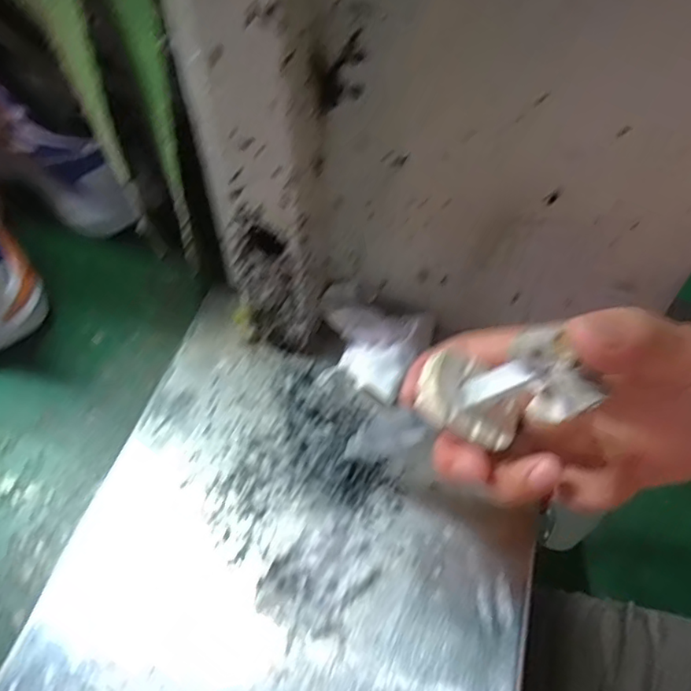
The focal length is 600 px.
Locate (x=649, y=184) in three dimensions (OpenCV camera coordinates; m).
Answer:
(0.138, -0.073, 0.273)

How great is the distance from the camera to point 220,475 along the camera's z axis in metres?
0.34

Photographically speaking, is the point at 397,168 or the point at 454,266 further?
the point at 454,266

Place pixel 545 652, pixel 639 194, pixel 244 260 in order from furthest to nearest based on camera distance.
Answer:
1. pixel 545 652
2. pixel 244 260
3. pixel 639 194

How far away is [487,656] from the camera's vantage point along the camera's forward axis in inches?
11.59

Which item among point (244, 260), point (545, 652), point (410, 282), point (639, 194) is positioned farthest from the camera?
point (545, 652)

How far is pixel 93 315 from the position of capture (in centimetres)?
43.2

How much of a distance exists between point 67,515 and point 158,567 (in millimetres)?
80

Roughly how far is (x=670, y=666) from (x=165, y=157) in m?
0.47

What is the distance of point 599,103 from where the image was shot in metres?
0.25

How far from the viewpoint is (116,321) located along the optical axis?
430 mm

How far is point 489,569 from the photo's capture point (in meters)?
0.32

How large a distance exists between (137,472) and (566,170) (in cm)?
27.6

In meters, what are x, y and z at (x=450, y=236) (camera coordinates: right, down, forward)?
(0.057, -0.060, 0.329)

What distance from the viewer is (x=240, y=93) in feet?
0.82

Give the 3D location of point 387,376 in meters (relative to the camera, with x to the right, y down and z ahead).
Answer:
(0.025, 0.018, 0.353)

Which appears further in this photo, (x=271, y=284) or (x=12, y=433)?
(x=12, y=433)

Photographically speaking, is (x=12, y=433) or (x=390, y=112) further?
(x=12, y=433)

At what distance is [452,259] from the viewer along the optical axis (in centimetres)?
34.3

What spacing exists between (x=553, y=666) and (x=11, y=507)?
1.243ft

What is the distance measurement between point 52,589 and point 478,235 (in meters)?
0.28

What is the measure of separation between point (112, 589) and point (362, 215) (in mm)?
235

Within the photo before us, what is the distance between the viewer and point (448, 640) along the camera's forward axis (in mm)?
297
